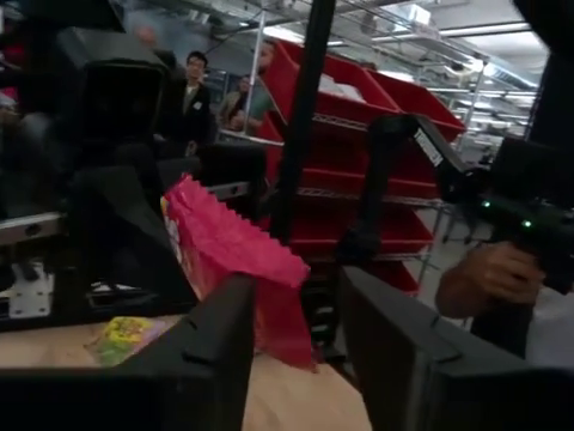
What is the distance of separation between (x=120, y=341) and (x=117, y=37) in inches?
19.18

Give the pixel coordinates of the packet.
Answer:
(229, 244)

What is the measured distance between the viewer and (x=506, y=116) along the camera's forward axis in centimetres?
455.3

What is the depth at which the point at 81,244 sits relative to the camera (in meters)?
0.176

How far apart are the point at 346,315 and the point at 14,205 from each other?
6.19 inches

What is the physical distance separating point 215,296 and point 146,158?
0.156 metres

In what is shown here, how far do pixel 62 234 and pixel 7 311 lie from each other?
522 mm

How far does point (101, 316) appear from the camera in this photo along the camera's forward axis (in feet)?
2.061

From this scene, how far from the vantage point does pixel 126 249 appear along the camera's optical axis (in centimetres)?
17.8

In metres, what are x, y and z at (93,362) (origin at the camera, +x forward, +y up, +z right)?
(0.522, -0.207, -0.273)

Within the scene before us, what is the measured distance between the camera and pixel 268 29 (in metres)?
4.531

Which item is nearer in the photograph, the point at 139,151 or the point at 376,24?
the point at 139,151

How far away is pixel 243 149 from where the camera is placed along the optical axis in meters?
0.254

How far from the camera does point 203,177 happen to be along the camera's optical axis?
24.5cm

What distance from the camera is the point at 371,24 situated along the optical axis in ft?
15.592

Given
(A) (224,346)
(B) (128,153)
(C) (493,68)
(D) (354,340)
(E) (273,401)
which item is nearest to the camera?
(A) (224,346)

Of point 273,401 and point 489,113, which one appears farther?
point 489,113

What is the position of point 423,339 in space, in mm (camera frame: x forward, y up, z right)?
(67, -21, 23)
